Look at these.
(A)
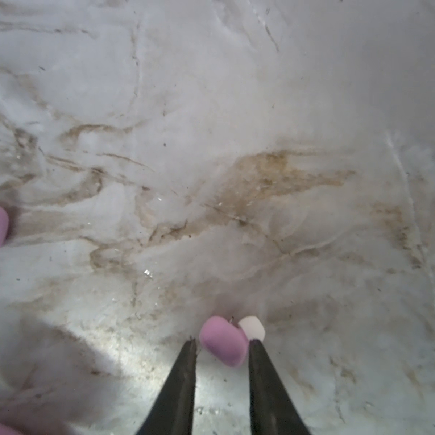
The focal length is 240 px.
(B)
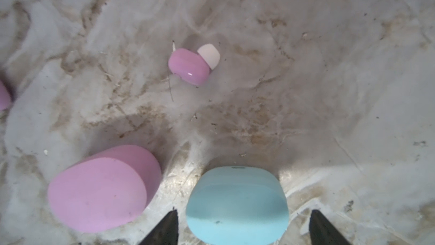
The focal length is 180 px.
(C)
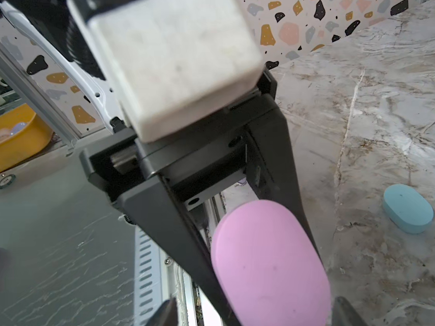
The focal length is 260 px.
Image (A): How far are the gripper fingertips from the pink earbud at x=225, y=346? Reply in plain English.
approx 0.007 meters
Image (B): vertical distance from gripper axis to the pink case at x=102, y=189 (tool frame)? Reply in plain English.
Move 0.011 meters up.
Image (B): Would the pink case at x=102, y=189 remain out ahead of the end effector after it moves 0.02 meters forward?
Nope.
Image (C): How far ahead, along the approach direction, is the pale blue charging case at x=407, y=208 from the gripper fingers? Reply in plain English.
Approximately 0.190 meters.
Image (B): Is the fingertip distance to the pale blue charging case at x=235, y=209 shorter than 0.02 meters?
Yep.
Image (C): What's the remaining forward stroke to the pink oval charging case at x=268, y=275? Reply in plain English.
I'd say 0.011 meters.
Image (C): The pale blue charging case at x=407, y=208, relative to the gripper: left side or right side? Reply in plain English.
I'd say right.
